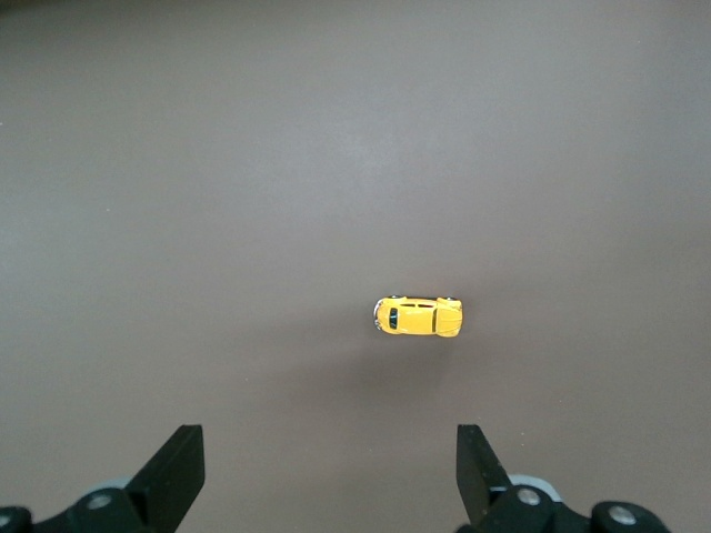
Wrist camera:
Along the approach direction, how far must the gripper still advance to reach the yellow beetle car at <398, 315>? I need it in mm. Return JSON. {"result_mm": 361}
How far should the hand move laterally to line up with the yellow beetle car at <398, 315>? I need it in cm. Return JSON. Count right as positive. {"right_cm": 5.8}
